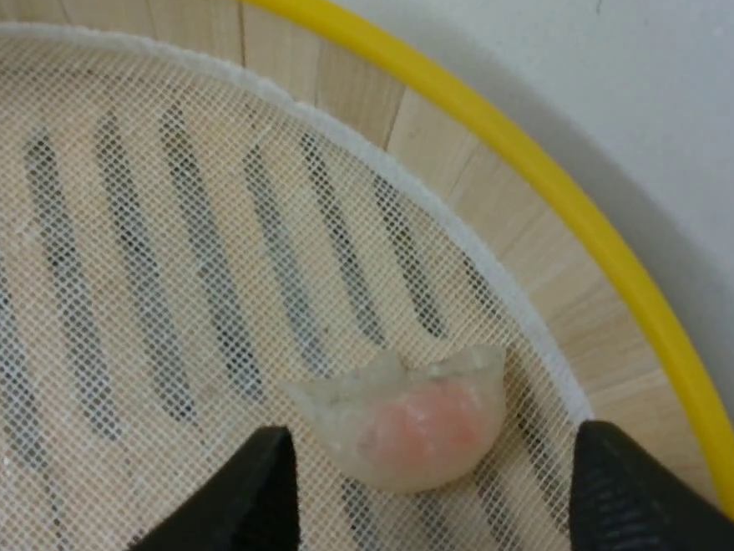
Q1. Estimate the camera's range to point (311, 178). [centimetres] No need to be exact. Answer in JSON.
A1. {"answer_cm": 21}

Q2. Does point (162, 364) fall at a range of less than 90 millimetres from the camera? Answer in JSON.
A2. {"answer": false}

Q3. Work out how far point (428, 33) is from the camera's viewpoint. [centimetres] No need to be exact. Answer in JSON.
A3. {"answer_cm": 21}

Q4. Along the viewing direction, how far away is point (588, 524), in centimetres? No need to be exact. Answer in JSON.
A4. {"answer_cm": 11}

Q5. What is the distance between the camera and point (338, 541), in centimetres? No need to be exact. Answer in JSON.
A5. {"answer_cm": 17}

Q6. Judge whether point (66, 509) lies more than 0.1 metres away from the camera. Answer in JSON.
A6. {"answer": true}

